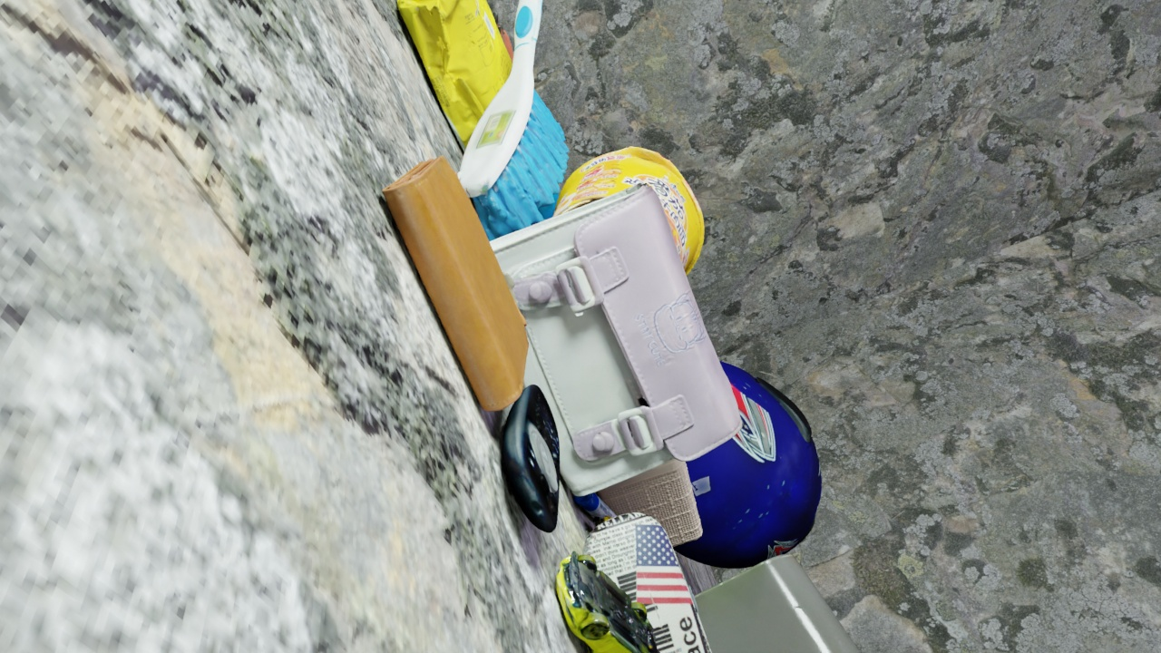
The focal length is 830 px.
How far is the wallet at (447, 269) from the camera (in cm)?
47.6
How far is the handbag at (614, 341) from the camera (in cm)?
62.0
